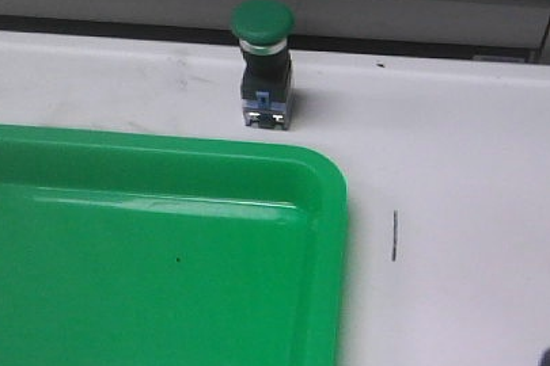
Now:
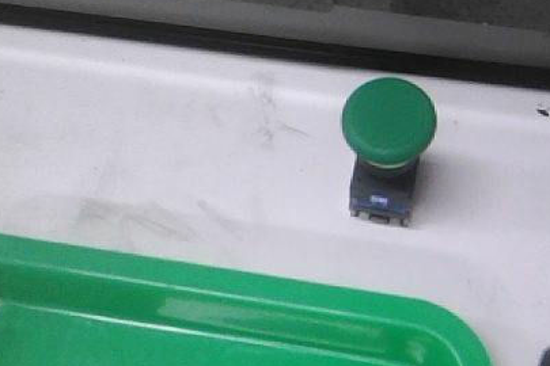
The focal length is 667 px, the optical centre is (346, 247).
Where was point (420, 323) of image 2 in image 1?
[294, 159]
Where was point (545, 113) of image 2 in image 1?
[382, 65]
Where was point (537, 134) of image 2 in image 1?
[377, 77]
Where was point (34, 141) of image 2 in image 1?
[1, 92]
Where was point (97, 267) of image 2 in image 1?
[51, 139]
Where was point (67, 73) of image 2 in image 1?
[28, 54]
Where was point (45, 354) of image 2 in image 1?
[6, 217]
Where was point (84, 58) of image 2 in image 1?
[42, 45]
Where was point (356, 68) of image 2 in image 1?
hidden
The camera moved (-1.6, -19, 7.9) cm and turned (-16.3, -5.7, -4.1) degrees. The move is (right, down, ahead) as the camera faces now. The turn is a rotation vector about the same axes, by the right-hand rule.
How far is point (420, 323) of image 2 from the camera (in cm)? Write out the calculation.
In image 1: (294, 159)
Lens distortion: small
Corrected for the turn = (294, 159) rotated by (16.3, 5.7, 4.1) degrees = (373, -48)
Parallax in y = -48 − 323 = -371 px
Pixels from centre = -48 − 247 = -295 px
Depth = (focal length × move down − pixels from centre × move ahead) / parallax = (667 × (-19) − (-295) × 7.9) / (-371) = (-12673 − (-2330.5)) / (-371) = -10342.5 / (-371) = 27.9 cm
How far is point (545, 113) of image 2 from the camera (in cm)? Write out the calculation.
In image 1: (382, 65)
Lens distortion: small
Corrected for the turn = (382, 65) rotated by (16.3, 5.7, 4.1) degrees = (481, -160)
Parallax in y = -160 − 113 = -273 px
Pixels from centre = -160 − 247 = -407 px
Depth = (focal length × move down − pixels from centre × move ahead) / parallax = (667 × (-19) − (-407) × 7.9) / (-273) = (-12673 − (-3215.3)) / (-273) = -9457.7 / (-273) = 34.6 cm
